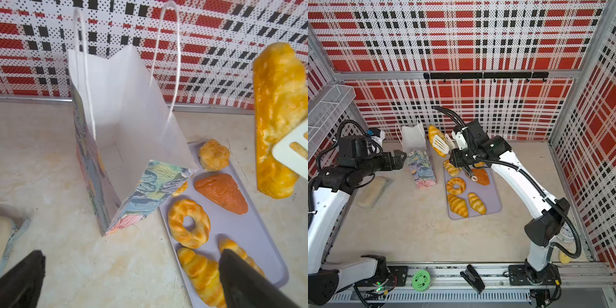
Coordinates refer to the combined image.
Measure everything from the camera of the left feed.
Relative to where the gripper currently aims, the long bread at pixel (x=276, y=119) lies 12.1 centimetres to the right and 4.8 centimetres up.
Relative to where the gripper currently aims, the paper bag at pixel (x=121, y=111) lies 1.6 centimetres to the left and 0.3 centimetres up.
